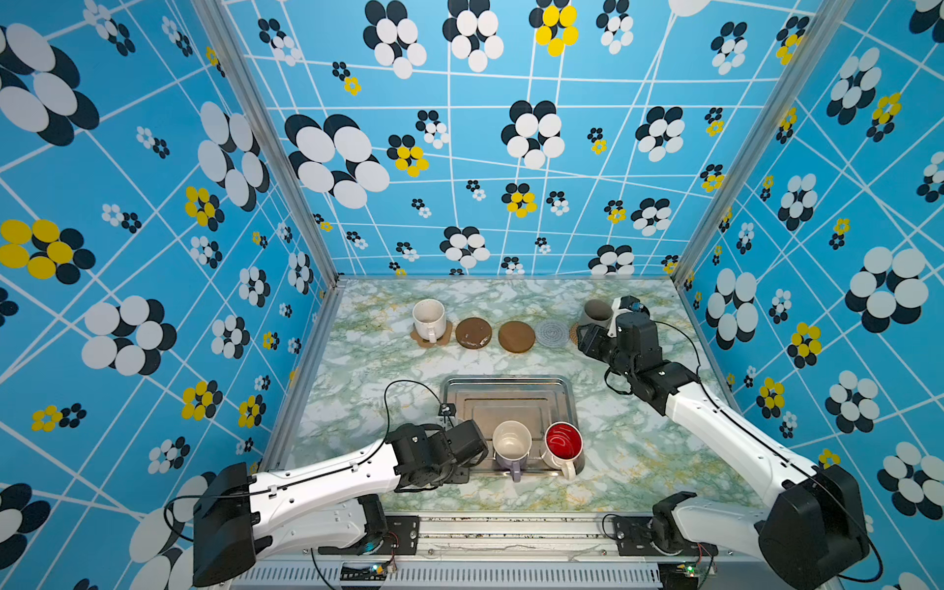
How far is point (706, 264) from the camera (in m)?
1.116
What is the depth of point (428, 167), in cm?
97.8
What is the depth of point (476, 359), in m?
1.032
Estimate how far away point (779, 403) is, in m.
0.850
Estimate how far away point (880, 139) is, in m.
0.630
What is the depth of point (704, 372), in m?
0.997
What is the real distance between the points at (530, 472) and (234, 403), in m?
0.680
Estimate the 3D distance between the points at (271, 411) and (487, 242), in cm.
77.6
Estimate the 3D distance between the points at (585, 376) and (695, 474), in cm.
32.9
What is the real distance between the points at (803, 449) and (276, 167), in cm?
140.9
